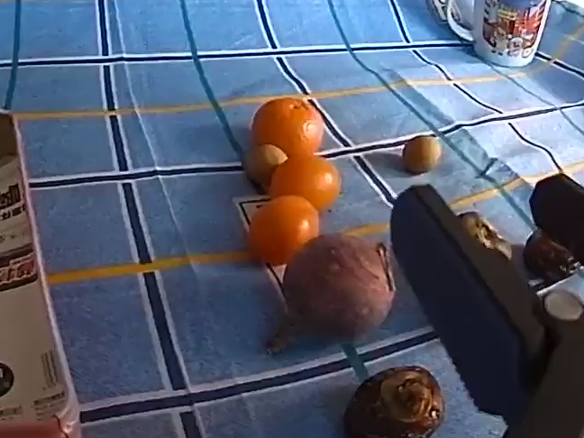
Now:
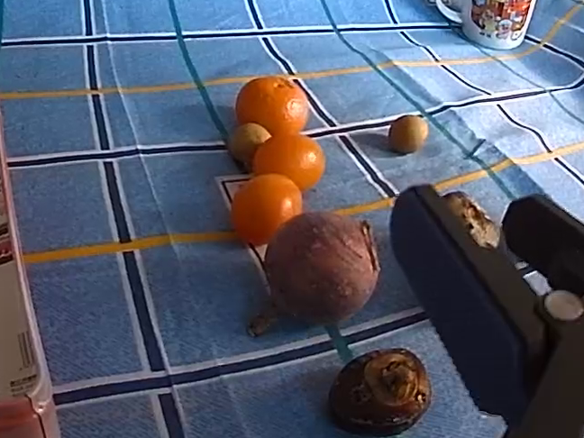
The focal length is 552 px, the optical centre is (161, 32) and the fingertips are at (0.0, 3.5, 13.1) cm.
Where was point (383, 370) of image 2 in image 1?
[398, 387]
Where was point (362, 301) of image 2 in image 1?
[378, 320]
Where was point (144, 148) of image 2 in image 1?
[163, 169]
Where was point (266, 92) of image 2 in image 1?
[282, 113]
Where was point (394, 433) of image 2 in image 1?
out of view
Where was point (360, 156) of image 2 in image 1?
[374, 176]
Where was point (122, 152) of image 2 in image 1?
[140, 173]
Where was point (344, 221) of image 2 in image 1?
[361, 242]
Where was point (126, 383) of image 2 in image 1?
[148, 401]
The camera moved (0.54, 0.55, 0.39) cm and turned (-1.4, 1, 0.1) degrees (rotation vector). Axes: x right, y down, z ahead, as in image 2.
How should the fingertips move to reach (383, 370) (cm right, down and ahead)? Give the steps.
Same point in image 1: (398, 387)
Lens distortion: too large to triangulate
Depth ≈ 15.6 cm
Right of the camera ≈ 7.8 cm
Down from the camera ≈ 11.9 cm
Offset = (right, down, depth) - fingertips = (7.8, 11.9, 15.6) - (0.0, 3.5, 13.1) = (7.8, 8.4, 2.5) cm
Would the fingertips close on that exact spot? no
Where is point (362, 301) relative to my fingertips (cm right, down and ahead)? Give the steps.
Same point in image 1: (378, 320)
Lens distortion: too large to triangulate
Depth ≈ 19.3 cm
Right of the camera ≈ 8.1 cm
Down from the camera ≈ 10.8 cm
Offset = (right, down, depth) - fingertips = (8.1, 10.8, 19.3) - (0.0, 3.5, 13.1) = (8.1, 7.3, 6.2) cm
Would the fingertips close on that exact spot? no
